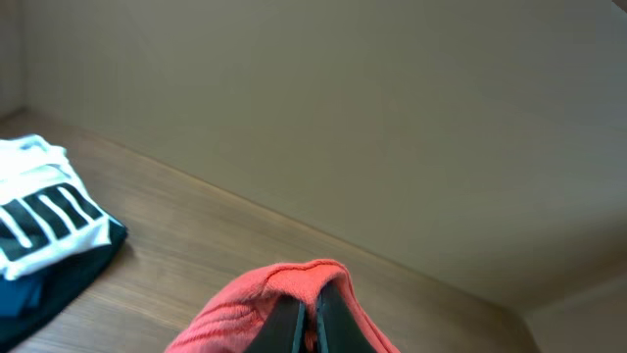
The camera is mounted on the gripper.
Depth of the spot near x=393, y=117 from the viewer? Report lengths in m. 0.658 m.
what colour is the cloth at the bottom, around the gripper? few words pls pinkish red
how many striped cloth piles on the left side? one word One
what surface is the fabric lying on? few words a brown wooden surface
